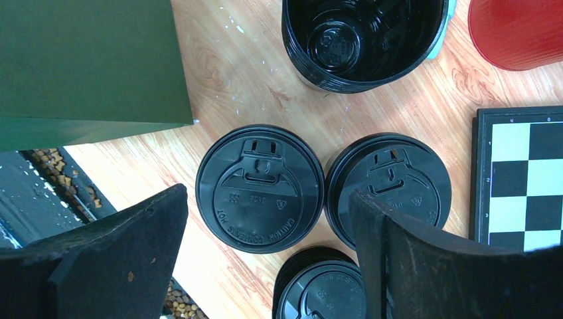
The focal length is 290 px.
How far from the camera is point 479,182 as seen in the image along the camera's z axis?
0.899 feet

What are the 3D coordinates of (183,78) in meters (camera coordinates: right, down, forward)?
(-0.091, -0.076, 0.273)

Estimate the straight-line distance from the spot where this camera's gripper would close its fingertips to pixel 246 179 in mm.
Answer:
41

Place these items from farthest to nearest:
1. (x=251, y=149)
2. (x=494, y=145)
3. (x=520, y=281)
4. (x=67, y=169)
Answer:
(x=67, y=169) → (x=494, y=145) → (x=251, y=149) → (x=520, y=281)

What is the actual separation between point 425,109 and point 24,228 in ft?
1.407

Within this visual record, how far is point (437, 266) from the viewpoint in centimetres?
6.4

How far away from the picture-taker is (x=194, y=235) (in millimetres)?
296

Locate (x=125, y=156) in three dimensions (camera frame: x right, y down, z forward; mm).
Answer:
(-155, -1, 286)

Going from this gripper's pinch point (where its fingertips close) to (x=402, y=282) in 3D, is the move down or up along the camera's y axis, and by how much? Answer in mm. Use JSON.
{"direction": "down", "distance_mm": 18}

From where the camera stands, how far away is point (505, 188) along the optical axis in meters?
0.276

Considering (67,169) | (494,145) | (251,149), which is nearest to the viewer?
(251,149)

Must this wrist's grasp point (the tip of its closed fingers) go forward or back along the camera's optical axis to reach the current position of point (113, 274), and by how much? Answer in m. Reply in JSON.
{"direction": "back", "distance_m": 0.065}

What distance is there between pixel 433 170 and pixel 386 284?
0.119 metres

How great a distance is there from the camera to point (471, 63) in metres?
0.283

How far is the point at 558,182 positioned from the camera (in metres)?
0.276

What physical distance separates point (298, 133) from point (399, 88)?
11.1cm

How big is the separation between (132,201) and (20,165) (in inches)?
4.62

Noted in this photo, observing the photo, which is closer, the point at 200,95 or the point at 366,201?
the point at 366,201

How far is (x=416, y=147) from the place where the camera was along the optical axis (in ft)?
0.608

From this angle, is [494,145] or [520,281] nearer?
[520,281]

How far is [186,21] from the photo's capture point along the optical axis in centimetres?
27.4

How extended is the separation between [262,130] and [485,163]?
228 millimetres

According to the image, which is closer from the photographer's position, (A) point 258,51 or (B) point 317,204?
(B) point 317,204

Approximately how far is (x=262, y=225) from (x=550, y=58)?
0.280 metres

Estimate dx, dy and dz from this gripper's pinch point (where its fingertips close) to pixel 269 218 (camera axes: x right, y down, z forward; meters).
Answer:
(0.000, 0.022, 0.039)

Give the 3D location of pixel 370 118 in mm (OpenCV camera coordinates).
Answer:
(93, -39, 287)

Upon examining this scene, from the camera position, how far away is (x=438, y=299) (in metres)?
0.064
